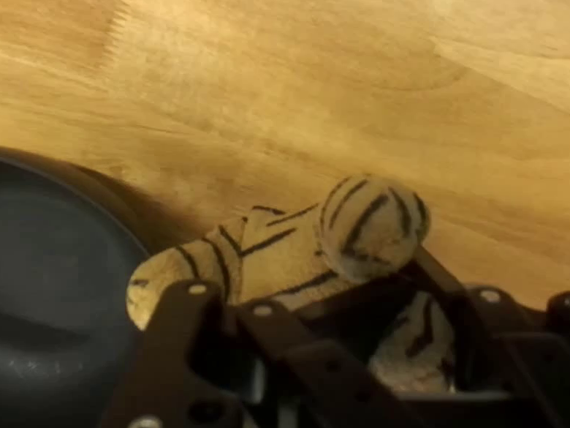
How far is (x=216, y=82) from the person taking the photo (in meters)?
0.259

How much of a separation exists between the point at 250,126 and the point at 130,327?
126 mm

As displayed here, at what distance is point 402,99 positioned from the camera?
0.266 meters

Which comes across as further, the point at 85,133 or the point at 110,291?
the point at 110,291

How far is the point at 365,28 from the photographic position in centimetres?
25.4

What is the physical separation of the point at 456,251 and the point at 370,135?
84 millimetres

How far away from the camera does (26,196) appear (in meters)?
0.271

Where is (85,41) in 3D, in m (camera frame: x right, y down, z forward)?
(-0.092, -0.079, 0.250)

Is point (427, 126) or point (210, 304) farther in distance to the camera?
point (427, 126)

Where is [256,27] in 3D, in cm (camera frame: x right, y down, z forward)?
(-1.3, -8.7, 25.2)

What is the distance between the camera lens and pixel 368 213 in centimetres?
14.1

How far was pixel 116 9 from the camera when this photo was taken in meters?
0.246

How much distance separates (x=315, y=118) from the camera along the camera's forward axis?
267mm

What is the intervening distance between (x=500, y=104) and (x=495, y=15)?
43mm

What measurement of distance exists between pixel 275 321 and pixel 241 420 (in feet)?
0.089

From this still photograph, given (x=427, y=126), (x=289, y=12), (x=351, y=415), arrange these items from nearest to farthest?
(x=351, y=415) → (x=289, y=12) → (x=427, y=126)

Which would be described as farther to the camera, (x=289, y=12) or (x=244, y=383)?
(x=289, y=12)

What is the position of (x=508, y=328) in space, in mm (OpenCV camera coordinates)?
(47, 24, 111)

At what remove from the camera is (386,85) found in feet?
0.864

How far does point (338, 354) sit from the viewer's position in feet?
0.327

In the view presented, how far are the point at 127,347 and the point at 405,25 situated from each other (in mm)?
218

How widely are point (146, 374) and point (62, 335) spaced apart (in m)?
0.220

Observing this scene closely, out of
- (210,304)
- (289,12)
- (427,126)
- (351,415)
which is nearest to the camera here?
(351,415)
